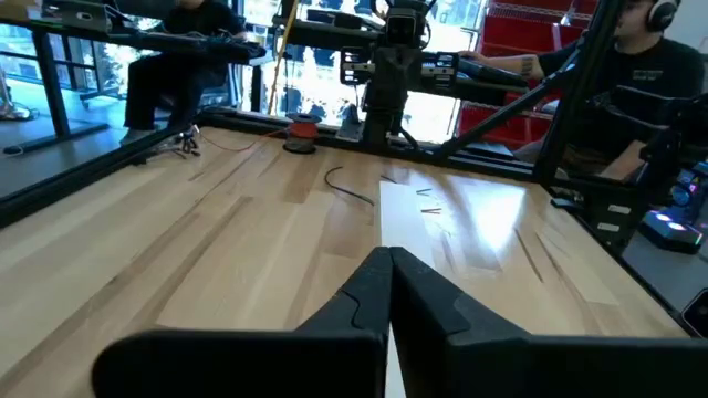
Point x=682, y=252 vs point x=575, y=279, which is nearer the lens?
point x=575, y=279
What's the depth to point x=92, y=69? I need it in mm.
3444
Tell me how far it is between point x=204, y=213 and point x=87, y=234. I need it in mm.
118
Is point x=87, y=234 less than 750 millimeters from the camera? (yes/no)
Yes
What's the z-distance of point x=278, y=284 from the camera? I need it in mm.
350
camera to point x=70, y=117 distance pls
I need it in mm.
3081
How far into the scene is point x=204, y=213, counting from the camera? I need it in mm.
442
